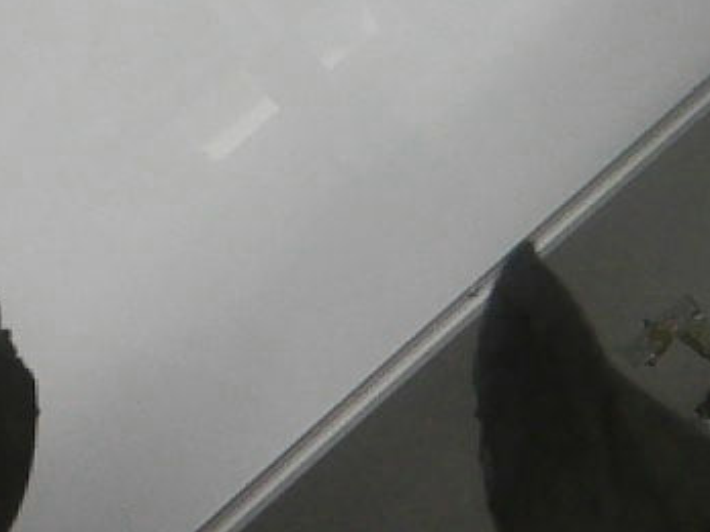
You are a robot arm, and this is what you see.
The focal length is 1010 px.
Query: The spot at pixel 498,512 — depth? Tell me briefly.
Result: It's roughly 128 millimeters from the lens.
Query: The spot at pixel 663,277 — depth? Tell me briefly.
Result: It's roughly 1095 millimeters from the lens.
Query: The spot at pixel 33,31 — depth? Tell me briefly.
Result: It's roughly 298 millimeters from the lens.
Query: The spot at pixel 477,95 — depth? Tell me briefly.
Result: It's roughly 406 millimeters from the lens.
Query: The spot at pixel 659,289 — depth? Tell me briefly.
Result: It's roughly 1091 millimeters from the lens.
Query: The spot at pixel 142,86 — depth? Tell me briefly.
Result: It's roughly 328 millimeters from the lens.
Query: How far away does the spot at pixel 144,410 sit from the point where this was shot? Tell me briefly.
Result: Its depth is about 394 millimeters.
